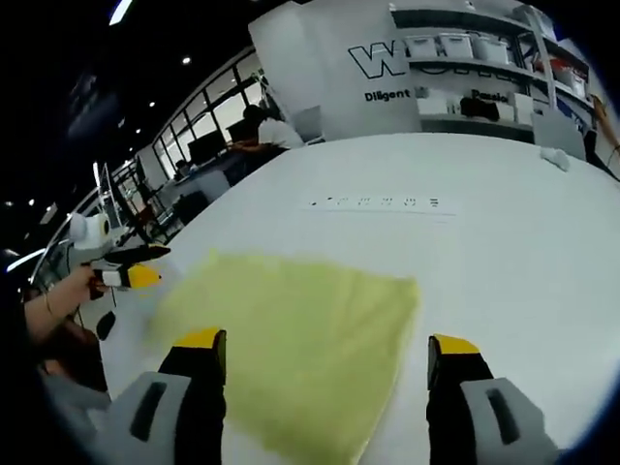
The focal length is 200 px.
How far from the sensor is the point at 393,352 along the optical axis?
0.488 ft

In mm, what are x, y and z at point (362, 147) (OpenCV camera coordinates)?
(146, -341, 665)

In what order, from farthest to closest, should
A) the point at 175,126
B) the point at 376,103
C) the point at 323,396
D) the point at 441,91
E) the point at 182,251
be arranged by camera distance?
the point at 175,126
the point at 376,103
the point at 441,91
the point at 182,251
the point at 323,396

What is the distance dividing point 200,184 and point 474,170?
8.338ft

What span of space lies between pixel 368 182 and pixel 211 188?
85.02 inches

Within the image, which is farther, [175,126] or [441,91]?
[175,126]

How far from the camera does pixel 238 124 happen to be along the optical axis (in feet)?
9.835

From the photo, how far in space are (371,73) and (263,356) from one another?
2.621 meters

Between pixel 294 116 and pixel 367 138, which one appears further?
pixel 294 116

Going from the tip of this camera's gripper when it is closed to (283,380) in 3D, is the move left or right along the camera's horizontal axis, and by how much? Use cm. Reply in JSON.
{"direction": "left", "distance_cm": 4.6}

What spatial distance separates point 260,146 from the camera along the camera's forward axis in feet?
5.797

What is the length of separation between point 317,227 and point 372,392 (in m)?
0.262

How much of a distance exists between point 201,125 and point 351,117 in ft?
11.612

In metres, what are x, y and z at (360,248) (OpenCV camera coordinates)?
(0.052, 0.008, 0.269)

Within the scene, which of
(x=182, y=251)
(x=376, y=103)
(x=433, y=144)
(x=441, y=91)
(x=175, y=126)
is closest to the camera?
(x=182, y=251)

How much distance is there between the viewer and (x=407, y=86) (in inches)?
64.69

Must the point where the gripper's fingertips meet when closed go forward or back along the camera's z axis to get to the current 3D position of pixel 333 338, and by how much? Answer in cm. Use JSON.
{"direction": "forward", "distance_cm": 4.8}

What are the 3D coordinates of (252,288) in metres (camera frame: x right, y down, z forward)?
(-0.094, 0.061, 0.260)

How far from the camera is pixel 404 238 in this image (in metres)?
0.258

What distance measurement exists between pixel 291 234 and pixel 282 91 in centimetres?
238.6

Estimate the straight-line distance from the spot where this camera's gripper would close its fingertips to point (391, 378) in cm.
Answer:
7.0

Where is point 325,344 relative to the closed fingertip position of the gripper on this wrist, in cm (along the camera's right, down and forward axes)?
(-0.8, 3.9, 4.6)

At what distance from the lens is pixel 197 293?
284mm

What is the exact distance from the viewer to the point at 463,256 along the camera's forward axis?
204 millimetres

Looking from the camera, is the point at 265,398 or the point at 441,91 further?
the point at 441,91

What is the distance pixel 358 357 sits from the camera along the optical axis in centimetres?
15.4

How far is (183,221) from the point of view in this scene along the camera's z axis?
2283 mm
